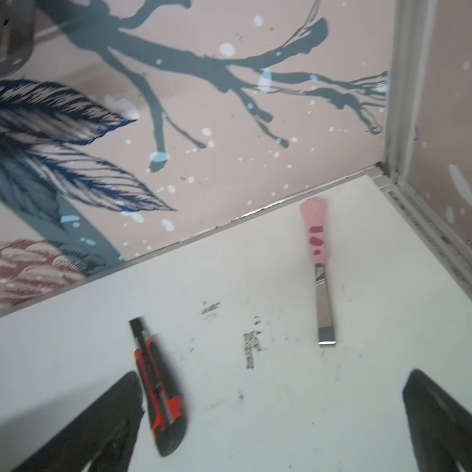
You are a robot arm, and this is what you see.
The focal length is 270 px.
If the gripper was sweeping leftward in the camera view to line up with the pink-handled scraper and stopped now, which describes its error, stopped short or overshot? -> Overshot.
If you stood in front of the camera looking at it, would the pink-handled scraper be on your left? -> Yes.
